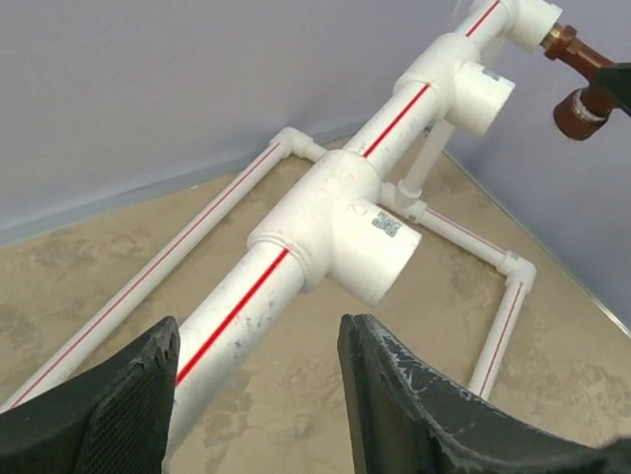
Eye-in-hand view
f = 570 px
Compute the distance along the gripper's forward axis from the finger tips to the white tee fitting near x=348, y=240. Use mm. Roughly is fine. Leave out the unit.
61
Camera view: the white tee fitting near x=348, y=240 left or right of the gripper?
right
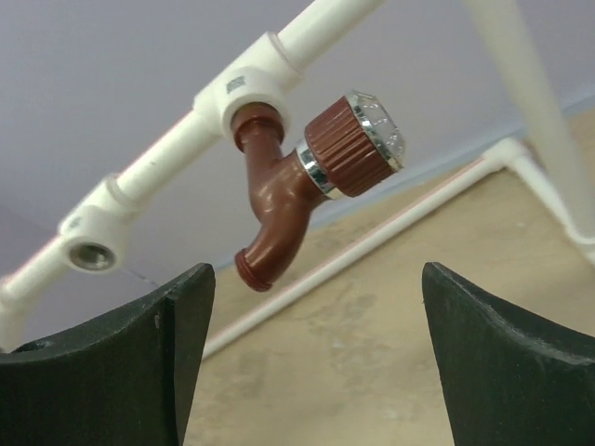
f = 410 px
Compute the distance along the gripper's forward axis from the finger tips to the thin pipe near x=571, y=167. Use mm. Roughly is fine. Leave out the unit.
163
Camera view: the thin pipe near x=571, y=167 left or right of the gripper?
right
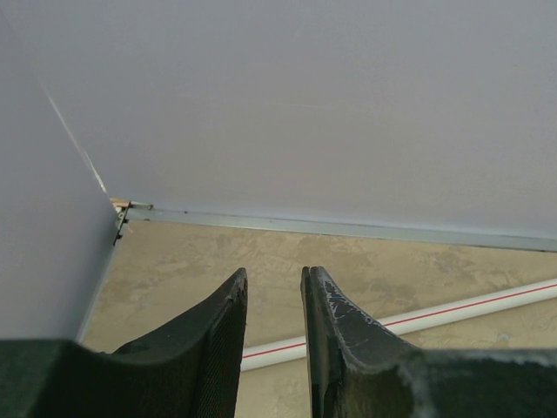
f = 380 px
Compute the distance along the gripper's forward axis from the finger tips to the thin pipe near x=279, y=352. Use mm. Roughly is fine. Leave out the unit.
105
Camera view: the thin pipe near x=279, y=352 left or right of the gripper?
left
